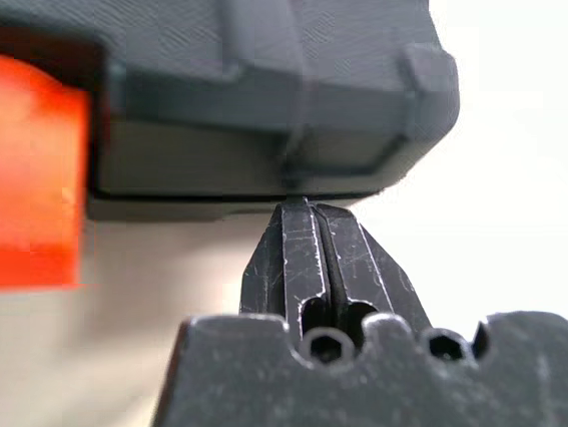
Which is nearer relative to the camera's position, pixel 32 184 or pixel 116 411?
pixel 32 184

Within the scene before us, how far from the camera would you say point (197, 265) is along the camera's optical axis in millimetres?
118

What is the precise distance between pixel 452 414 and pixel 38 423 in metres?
0.095

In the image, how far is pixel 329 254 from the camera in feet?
0.241

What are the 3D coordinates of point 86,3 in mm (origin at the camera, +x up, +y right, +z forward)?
(36, -34, 66)

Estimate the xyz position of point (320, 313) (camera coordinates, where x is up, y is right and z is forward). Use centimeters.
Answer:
(-1.6, 0.6, 6.4)

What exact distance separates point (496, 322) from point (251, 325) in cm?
3.1

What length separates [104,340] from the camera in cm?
10.4

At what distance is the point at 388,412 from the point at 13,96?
0.071 m

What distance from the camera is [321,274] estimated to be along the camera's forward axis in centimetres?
6.7

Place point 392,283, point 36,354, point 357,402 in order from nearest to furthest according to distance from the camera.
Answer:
point 357,402
point 392,283
point 36,354

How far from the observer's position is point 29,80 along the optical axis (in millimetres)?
65

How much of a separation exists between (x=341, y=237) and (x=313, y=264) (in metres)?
0.011

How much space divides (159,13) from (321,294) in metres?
0.058

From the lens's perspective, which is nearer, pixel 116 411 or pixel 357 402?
pixel 357 402

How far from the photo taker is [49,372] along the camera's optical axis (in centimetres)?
9.6

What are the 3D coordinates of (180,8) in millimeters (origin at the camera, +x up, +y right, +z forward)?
(39, -20, 74)

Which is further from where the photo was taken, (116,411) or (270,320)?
(116,411)

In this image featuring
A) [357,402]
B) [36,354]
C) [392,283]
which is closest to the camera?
[357,402]

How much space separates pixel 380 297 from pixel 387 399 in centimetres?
2.2

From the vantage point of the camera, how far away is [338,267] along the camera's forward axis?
0.229 feet

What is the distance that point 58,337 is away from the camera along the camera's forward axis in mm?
100

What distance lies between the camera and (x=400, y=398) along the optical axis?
4.3 centimetres
